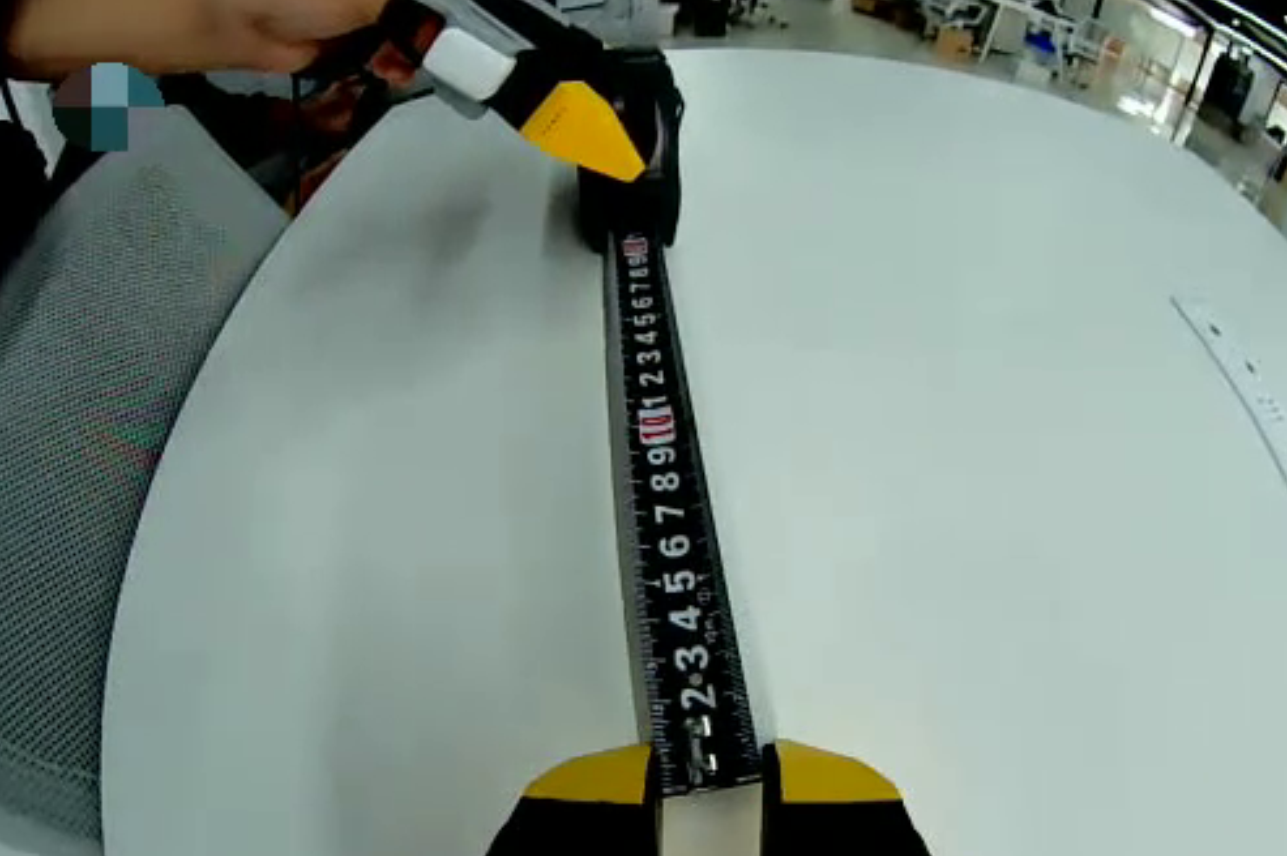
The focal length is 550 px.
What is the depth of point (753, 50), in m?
0.447
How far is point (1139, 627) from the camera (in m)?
0.138
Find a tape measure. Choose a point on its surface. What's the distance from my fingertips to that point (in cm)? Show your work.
Where the fingertips would meet: at (730, 727), depth ~ 12.5 cm
Tape measure: at (703, 745), depth ~ 10.9 cm
Forward = object depth - fingertip depth = 10.9 - 12.5 = -1.6 cm
Right of the fingertips ~ -0.6 cm
Down from the fingertips ~ -0.4 cm
Straight-line distance = sqrt(forward**2 + right**2 + down**2) = sqrt((-1.6)**2 + (-0.6)**2 + (-0.4)**2) = 1.8 cm
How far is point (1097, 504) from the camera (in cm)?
16.3
